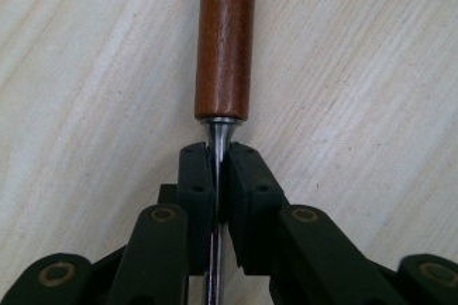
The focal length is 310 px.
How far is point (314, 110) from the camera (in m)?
0.109
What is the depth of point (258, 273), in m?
0.083
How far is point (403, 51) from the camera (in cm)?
10.8
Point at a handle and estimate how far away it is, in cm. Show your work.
Position in the image: (226, 14)
Edge pixels: (197, 58), (250, 61)
Size in pixels = sqrt((250 - 197)**2 + (61 - 58)**2) = 53 px
Real size ~ 1.5 cm
Depth = focal length * real size / size in pixels = 310 * 1.5 / 53 = 8.8 cm
